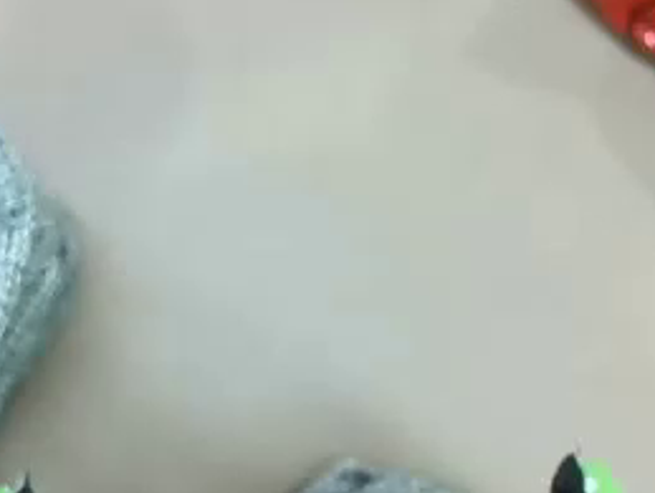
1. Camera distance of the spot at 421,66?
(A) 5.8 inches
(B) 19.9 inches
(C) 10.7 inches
C
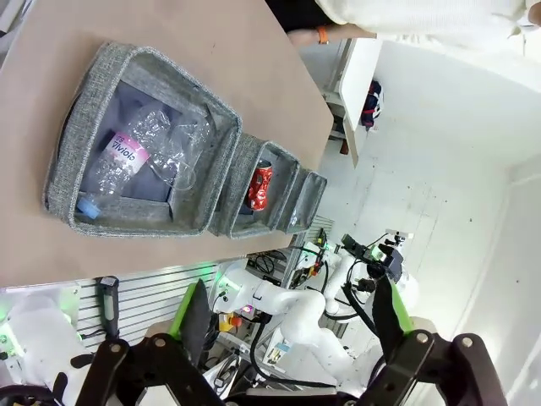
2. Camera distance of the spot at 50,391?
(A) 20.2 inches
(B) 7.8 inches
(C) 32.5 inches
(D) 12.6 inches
D
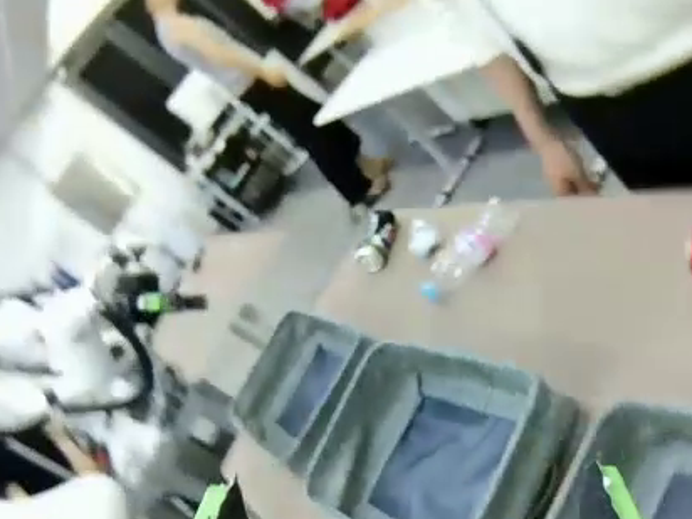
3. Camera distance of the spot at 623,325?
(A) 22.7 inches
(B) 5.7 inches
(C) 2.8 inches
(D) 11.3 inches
A
